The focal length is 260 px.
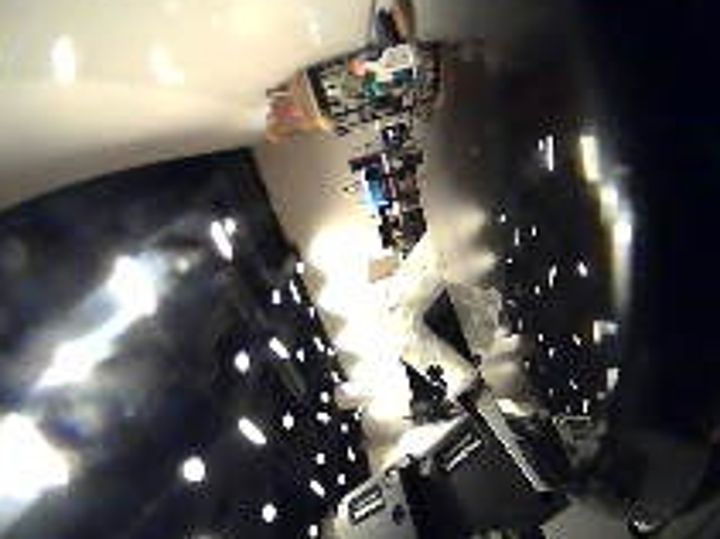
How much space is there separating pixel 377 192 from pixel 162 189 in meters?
3.820

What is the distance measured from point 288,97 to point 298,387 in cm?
527.5

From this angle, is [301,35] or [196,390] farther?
[196,390]

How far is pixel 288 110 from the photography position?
1933mm

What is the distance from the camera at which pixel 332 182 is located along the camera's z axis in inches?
222.58

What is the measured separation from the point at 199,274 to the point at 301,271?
3298 mm

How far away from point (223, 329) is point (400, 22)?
4.283m

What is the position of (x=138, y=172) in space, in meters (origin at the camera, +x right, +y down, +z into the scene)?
(-3.128, -1.320, 2.713)

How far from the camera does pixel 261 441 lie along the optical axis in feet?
11.608

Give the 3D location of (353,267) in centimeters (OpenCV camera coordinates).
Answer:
(-16.5, -3.6, 635.8)

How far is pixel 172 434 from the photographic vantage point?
7.505ft

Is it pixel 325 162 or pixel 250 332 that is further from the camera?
pixel 325 162

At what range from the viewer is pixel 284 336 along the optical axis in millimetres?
5301

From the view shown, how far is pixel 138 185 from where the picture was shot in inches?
106.28

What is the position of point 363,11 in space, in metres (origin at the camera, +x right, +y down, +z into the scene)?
(0.041, -1.436, 1.024)

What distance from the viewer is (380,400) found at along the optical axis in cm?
712.1

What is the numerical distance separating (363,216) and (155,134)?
4465 millimetres

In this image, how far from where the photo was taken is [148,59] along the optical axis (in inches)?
29.86

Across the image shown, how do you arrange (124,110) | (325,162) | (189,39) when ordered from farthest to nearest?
1. (325,162)
2. (124,110)
3. (189,39)

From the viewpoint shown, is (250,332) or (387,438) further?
(387,438)

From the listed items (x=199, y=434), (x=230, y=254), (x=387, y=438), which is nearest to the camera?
(x=199, y=434)

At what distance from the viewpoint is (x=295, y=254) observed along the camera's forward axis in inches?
256.04

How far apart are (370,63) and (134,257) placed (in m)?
3.347
